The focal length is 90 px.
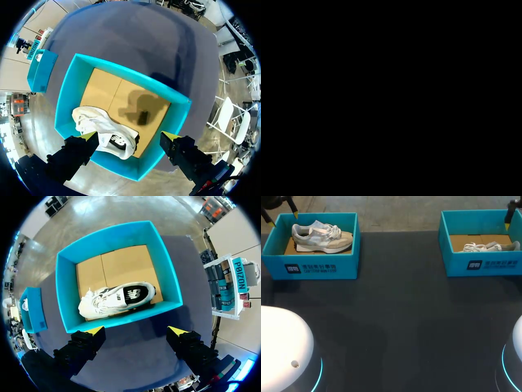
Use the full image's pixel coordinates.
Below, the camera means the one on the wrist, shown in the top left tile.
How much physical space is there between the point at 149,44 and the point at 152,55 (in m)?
0.060

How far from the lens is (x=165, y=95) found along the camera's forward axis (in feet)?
0.825

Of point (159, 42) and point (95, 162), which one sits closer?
point (95, 162)

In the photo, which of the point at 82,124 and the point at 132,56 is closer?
the point at 82,124

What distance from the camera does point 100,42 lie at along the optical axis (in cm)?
35.2

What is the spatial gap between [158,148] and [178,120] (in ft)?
0.356

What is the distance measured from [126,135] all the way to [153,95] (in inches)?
6.91

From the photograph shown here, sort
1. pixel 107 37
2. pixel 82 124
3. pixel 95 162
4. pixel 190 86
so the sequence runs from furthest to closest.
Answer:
pixel 107 37, pixel 190 86, pixel 82 124, pixel 95 162

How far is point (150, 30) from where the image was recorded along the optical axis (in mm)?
317

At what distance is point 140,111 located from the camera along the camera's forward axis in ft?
1.071

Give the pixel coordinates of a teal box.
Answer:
(41, 71)

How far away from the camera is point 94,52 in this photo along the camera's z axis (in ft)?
1.169

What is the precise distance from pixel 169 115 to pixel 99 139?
9.70 inches

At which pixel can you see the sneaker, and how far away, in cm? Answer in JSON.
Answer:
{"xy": [102, 127], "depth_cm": 25.1}

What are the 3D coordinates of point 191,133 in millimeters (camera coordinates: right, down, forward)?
(281, 149, 296)

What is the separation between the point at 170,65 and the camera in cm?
30.9

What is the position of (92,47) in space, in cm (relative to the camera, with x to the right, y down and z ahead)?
(-19.5, -27.3, 35.9)

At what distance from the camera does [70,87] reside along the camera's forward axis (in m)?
0.260

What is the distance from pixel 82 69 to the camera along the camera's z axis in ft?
0.927
